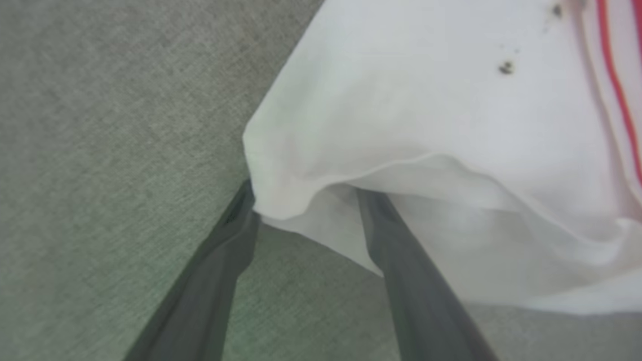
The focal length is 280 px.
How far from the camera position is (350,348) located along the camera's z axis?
4.21 inches

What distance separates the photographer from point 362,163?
0.091 m

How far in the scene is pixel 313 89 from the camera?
86 mm

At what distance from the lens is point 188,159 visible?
8.9 cm

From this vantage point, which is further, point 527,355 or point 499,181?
point 527,355

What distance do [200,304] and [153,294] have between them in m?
0.048

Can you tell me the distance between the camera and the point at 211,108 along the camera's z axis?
86mm

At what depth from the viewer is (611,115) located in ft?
0.292

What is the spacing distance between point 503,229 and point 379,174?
2.03 inches

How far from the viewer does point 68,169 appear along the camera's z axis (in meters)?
0.089

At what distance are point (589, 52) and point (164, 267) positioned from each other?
16.0 centimetres

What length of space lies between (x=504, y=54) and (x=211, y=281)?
10.9 centimetres

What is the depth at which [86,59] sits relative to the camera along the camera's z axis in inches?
3.26

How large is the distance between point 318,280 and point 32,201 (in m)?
0.101

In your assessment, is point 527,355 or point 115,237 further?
point 527,355

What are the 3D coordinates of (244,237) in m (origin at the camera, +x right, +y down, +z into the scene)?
(-0.022, 0.016, 0.082)

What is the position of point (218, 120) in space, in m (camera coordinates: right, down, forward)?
(-0.032, -0.019, 0.087)

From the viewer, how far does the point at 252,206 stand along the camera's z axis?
0.088 meters

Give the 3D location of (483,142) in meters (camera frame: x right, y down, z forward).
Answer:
(0.054, -0.013, 0.090)

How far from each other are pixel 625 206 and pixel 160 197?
16.4 cm
